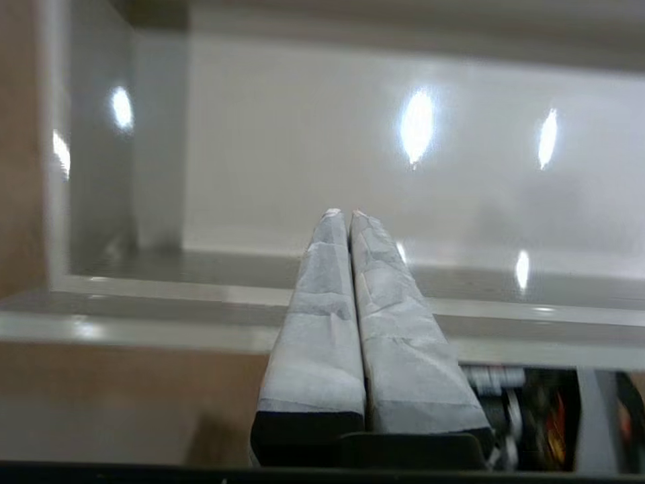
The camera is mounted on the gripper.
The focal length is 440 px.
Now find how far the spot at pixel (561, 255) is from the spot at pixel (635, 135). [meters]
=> 0.167 m
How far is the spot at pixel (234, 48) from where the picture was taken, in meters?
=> 0.481 m
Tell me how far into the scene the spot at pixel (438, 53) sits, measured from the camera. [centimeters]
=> 49.9 cm
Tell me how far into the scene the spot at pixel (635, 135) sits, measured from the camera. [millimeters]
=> 540 mm
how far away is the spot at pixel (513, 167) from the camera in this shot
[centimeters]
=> 53.1 cm
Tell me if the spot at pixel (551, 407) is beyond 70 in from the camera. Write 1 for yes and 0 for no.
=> 0
